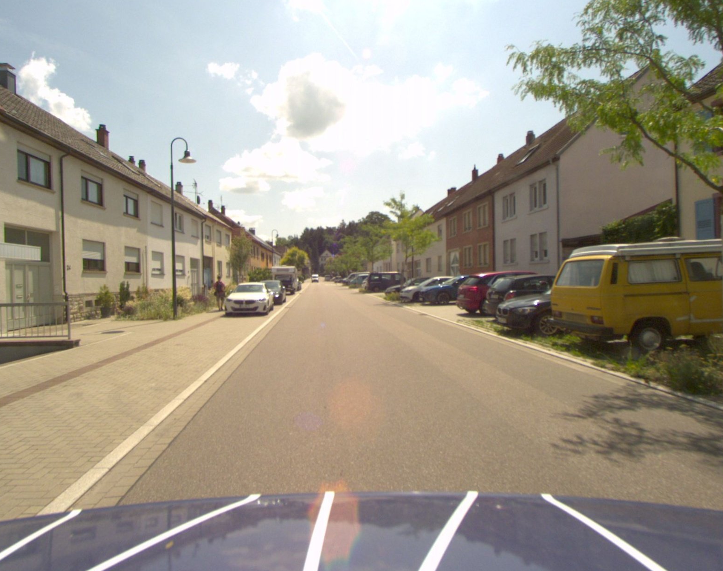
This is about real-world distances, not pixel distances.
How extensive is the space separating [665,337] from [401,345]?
196 inches

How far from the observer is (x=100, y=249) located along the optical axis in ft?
59.0

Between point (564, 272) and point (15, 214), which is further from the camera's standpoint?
point (15, 214)

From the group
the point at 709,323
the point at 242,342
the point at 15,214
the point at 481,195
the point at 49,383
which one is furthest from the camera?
the point at 481,195

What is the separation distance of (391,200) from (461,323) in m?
15.5

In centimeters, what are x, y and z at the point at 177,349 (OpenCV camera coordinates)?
(-445, 154, 989)

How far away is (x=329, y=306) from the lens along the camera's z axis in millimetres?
23441

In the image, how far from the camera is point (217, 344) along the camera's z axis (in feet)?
35.0

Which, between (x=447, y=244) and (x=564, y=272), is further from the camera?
(x=447, y=244)

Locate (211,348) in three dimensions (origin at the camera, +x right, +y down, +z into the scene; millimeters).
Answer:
(-3750, 1547, 10238)

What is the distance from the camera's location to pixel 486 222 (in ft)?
105

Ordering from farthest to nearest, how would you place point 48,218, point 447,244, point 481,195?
point 447,244 → point 481,195 → point 48,218

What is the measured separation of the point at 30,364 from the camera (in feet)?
27.3

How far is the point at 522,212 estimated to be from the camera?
26.3 meters

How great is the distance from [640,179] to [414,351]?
63.5ft

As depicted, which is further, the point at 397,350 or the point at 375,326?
the point at 375,326

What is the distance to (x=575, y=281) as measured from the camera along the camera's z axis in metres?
8.99

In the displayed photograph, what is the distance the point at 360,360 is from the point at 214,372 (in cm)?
278

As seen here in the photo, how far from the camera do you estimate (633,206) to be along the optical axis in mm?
22319

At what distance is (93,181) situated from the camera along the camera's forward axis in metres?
17.6

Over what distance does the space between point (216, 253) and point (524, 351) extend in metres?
32.1

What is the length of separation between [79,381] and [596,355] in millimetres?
9344

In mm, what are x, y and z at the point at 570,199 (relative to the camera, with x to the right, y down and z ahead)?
(10467, -4337, 22174)
